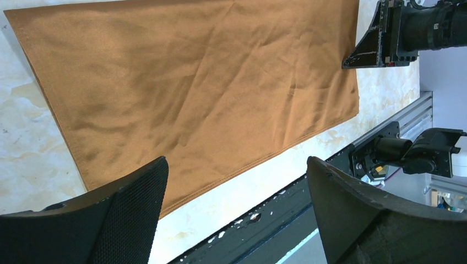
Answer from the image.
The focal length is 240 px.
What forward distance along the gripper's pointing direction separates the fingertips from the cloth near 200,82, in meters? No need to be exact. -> 0.16
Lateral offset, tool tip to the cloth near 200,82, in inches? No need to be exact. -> left: 2
